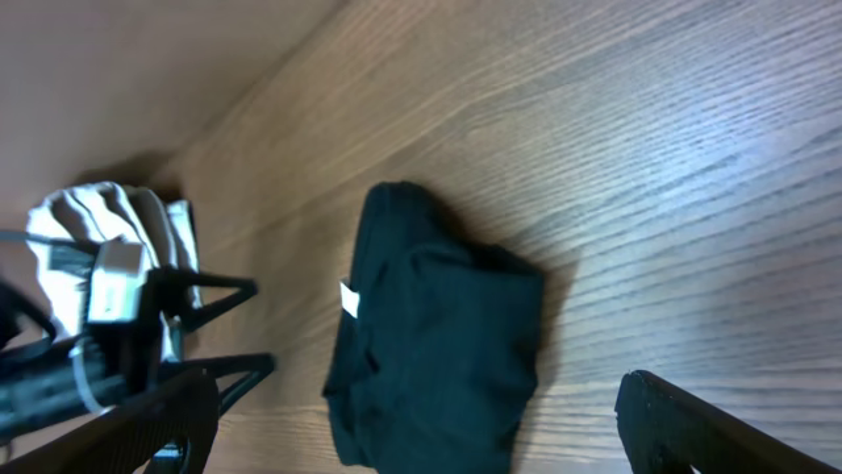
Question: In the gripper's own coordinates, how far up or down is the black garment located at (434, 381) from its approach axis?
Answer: Down 14.1 centimetres

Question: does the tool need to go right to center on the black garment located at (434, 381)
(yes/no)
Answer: Yes

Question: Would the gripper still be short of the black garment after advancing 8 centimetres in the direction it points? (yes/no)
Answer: Yes

